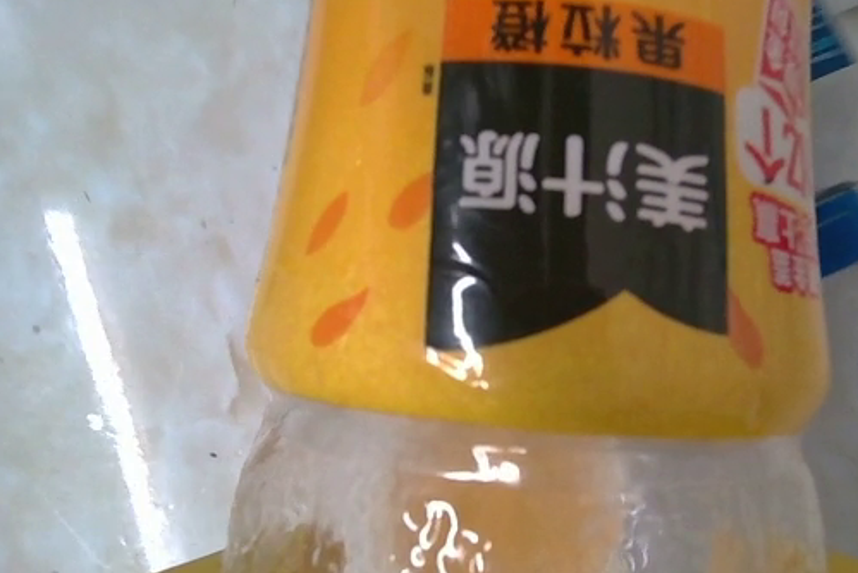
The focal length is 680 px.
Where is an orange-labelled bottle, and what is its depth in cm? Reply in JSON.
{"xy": [537, 214], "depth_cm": 6.3}
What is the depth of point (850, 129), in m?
0.259
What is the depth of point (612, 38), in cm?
6.6
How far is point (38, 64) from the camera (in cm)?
22.0
